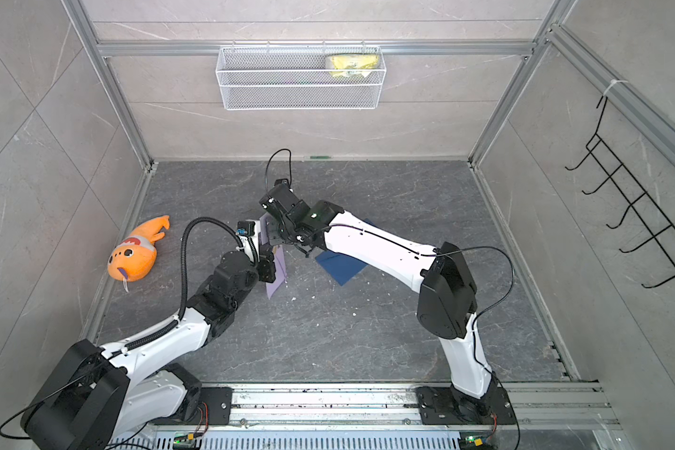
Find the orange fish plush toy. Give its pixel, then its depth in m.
(132, 259), 0.884 m
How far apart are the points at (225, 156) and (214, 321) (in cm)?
75.2
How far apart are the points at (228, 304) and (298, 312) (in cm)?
29.1
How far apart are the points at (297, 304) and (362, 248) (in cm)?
40.5
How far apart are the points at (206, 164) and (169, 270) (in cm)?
40.5
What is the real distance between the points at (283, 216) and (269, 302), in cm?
33.7
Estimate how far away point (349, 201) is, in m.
1.117
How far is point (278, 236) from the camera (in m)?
0.780
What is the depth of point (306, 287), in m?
0.927
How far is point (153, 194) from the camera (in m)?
1.141
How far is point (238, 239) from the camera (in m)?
0.717
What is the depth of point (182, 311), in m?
0.584
